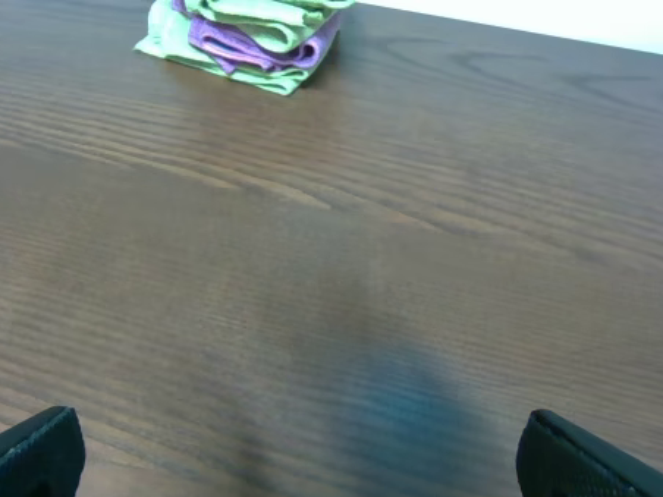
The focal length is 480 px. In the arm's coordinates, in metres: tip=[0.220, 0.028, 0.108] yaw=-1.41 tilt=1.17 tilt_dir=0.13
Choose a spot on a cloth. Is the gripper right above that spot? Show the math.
Cloth: at (165, 44)
Spot straight below the gripper: below the picture
Error right in the picture ≈ -0.108 m
Error up in the picture ≈ 0.381 m
Picture right, in the arm's axes = (cos(yaw), sin(yaw)) = (cos(-1.41), sin(-1.41)) = (0.160, -0.987)
Picture up, in the arm's axes = (-sin(yaw), cos(yaw)) = (0.987, 0.160)
Move = error right × picture right + error up × picture up = -0.108 × (0.160, -0.987) + 0.381 × (0.987, 0.160) = (0.359, 0.168) m
Goal = tip + move = (0.220, 0.028) + (0.359, 0.168) = (0.579, 0.196) m
Length of the move = √(0.359² + 0.168²) = 0.396 m
Lined up (within 0.02 m)? 0.396 ≥ 0.02, so no
